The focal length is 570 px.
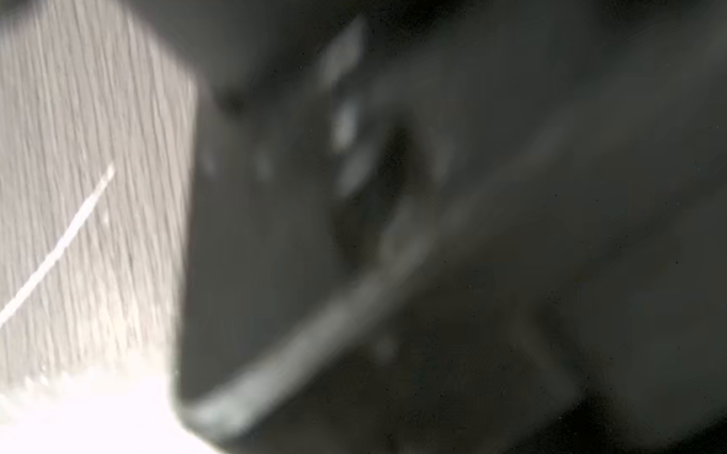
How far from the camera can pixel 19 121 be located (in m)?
0.19

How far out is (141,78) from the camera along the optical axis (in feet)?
0.63

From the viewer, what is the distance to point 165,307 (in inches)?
6.36

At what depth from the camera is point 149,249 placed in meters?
0.17

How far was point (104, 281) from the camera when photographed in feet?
0.55

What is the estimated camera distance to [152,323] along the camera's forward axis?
16.0 centimetres

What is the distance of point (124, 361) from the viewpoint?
0.16 m
